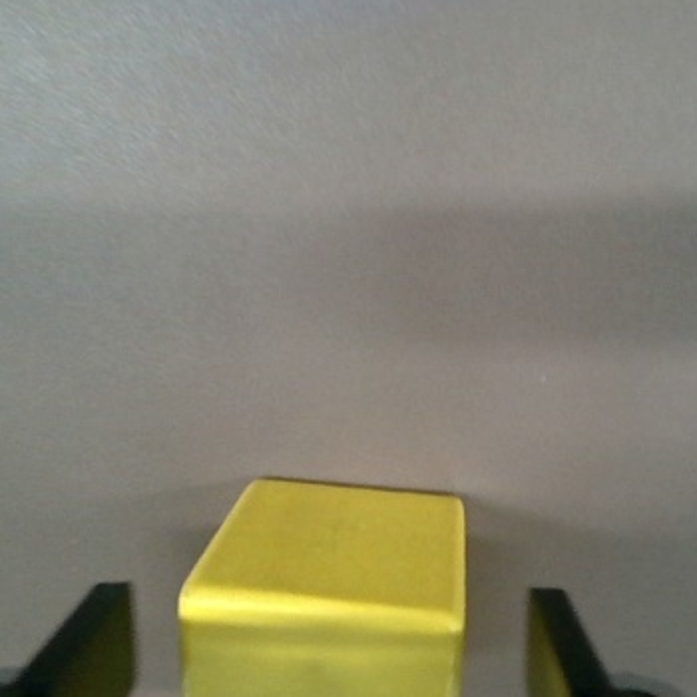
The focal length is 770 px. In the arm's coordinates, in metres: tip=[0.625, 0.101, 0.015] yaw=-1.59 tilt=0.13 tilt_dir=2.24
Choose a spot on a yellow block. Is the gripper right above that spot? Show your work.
Yellow block: at (327, 652)
Where the gripper would land: (336, 616)
Offset right in the image ≈ 0.005 m
Offset up in the image ≈ 0.014 m, after correcting for the viewing angle (in raw pixels, the point is below the landing spot)
Image right, in the arm's axes = (cos(yaw), sin(yaw)) = (cos(-1.59), sin(-1.59)) = (-0.019, -1.000)
Image up, in the arm's axes = (-sin(yaw), cos(yaw)) = (1.000, -0.019)
Move = offset right × image right + offset up × image up = 0.005 × (-0.019, -1.000) + 0.014 × (1.000, -0.019) = (0.014, -0.005) m
Target = tip + move = (0.625, 0.101) + (0.014, -0.005) = (0.639, 0.096) m
Length of the move = √(0.014² + (-0.005)²) = 0.015 m
Lined up (within 0.02 m)? 0.015 < 0.02, so yes
